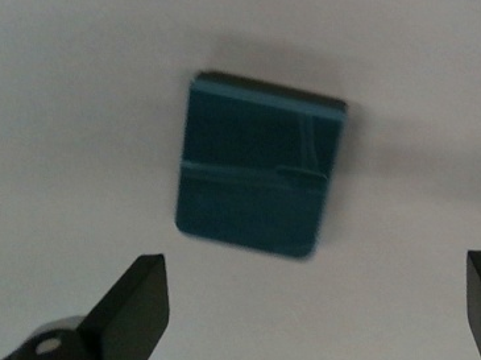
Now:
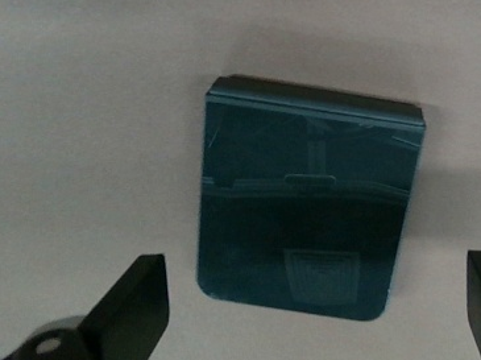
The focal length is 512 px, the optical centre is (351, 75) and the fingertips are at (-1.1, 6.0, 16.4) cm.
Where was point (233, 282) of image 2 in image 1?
[202, 225]
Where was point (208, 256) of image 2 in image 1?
[186, 206]
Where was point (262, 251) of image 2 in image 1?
[229, 204]
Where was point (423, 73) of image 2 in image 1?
[361, 77]
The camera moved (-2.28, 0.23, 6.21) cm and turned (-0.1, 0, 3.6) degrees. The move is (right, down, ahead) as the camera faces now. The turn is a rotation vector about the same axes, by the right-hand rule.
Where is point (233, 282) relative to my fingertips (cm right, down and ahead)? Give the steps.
Same point in image 1: (202, 225)
Lens distortion: small
Corrected for the turn = (202, 225) rotated by (0.1, 0, -3.6) degrees = (212, 233)
Disparity in y = 233 − 282 = -49 px
Pixels from centre = 233 − 75 = 158 px
Depth = (focal length × move down − pixels from centre × move ahead) / disparity = (512 × 0.23 − 158 × 6.21) / (-49) = (117.76 − 981.18) / (-49) = -863.42 / (-49) = 17.6 cm
Right of the camera = (x − centre x) × depth / focal length = (233 − 351) × 17.6 / 512 = -4.1 cm
Down from the camera = (y − centre y) × depth / focal length = (282 − 75) × 17.6 / 512 = 7.1 cm
Offset = (right, down, depth) − fingertips = (-4.1, 7.1, 17.6) − (-1.1, 6.0, 16.4) = (-3.0, 1.1, 1.2) cm
Between the fingers? maybe
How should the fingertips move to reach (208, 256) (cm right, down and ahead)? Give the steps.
Same point in image 1: (186, 206)
Lens distortion: small
Corrected for the turn = (186, 206) rotated by (0.1, 0, -3.6) degrees = (195, 215)
Disparity in y = 215 − 256 = -41 px
Pixels from centre = 215 − 75 = 140 px
Depth = (focal length × move down − pixels from centre × move ahead) / disparity = (512 × 0.23 − 140 × 6.21) / (-41) = (117.76 − 869.4) / (-41) = -751.64 / (-41) = 18.3 cm
Right of the camera = (x − centre x) × depth / focal length = (208 − 351) × 18.3 / 512 = -5.1 cm
Down from the camera = (y − centre y) × depth / focal length = (256 − 75) × 18.3 / 512 = 6.5 cm
Offset = (right, down, depth) − fingertips = (-5.1, 6.5, 18.3) − (-1.1, 6.0, 16.4) = (-4.0, 0.5, 1.9) cm
Between the fingers? no
